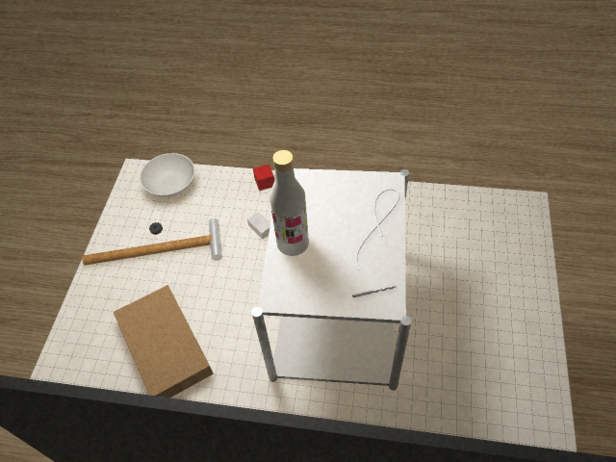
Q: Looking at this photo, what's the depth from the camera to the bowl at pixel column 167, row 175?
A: approx. 1.59 m
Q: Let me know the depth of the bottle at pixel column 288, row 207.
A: approx. 0.95 m
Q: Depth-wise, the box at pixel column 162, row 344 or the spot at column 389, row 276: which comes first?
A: the spot at column 389, row 276
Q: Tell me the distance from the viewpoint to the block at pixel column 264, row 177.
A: approx. 1.52 m
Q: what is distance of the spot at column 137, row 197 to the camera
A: approx. 1.56 m
